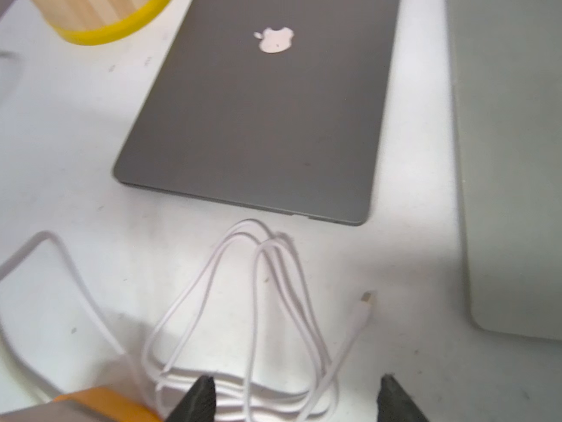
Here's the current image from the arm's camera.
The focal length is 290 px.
To line up on the silver laptop at (x=255, y=129), the camera view shows the gripper should go up.
Measured against the claw, the silver laptop at (x=255, y=129) lies left.
Moving straight along its axis, the tool tip reaches the level of the silver laptop at (x=255, y=129) after 18.3 cm.
